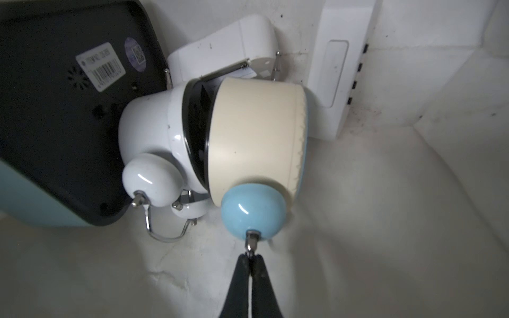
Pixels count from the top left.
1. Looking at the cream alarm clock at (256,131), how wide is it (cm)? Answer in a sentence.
To fit around the cream alarm clock at (256,131), the fingers should spread 5.2 cm.
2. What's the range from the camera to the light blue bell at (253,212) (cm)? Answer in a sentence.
Measured from the camera, the light blue bell at (253,212) is 8.7 cm away.
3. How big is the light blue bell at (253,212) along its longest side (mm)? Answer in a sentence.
Based on the photo, the length of the light blue bell at (253,212) is estimated at 34 mm.
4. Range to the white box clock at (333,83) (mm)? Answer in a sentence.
The white box clock at (333,83) appears at a camera distance of 124 mm.
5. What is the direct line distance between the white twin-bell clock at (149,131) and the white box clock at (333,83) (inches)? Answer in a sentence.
The straight-line distance between the white twin-bell clock at (149,131) and the white box clock at (333,83) is 4.9 in.
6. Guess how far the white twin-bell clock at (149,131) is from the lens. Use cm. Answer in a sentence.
The z-distance from the camera to the white twin-bell clock at (149,131) is 10.9 cm.
